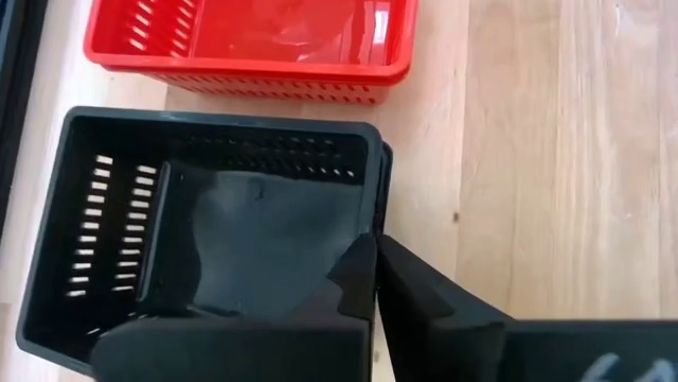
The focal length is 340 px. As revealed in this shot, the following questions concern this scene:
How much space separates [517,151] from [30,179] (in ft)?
1.01

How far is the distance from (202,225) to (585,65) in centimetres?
22.7

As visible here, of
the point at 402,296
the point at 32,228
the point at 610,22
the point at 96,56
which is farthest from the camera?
the point at 32,228

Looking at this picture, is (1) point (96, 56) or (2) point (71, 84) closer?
(1) point (96, 56)

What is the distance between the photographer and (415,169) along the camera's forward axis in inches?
7.35

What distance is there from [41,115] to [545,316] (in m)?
0.34

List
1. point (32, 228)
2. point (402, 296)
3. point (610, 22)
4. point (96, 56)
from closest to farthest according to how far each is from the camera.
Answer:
point (402, 296)
point (96, 56)
point (610, 22)
point (32, 228)

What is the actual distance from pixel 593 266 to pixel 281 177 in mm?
165

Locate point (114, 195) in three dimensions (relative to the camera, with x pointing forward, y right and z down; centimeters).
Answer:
(18.2, -12.1, 0.1)

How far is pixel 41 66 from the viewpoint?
0.24 m

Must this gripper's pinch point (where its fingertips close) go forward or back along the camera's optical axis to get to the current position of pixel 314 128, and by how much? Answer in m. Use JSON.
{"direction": "forward", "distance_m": 0.022}

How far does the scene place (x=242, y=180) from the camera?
0.20 meters

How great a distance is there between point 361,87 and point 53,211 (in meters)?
0.15

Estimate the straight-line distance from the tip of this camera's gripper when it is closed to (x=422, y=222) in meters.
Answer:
0.08

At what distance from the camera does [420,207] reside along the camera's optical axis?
0.18 metres

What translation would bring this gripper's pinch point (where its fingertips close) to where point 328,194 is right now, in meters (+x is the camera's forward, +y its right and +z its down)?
(0.077, -0.017, -0.019)

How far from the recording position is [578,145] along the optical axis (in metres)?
0.17

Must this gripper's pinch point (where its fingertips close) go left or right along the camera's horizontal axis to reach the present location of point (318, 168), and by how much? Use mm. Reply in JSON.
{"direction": "left", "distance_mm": 22}

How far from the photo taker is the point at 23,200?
228 millimetres

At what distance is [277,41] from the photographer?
20.6 centimetres

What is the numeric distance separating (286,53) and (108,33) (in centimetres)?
8.9

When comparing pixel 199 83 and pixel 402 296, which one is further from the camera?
pixel 199 83

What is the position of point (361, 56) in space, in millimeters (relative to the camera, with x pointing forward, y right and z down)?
(196, 11, -78)

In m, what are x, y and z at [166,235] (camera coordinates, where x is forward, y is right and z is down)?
(0.203, -0.104, 0.024)

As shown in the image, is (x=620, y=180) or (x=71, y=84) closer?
(x=620, y=180)

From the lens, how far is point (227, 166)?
0.637ft

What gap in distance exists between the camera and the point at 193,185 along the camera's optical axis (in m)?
0.20
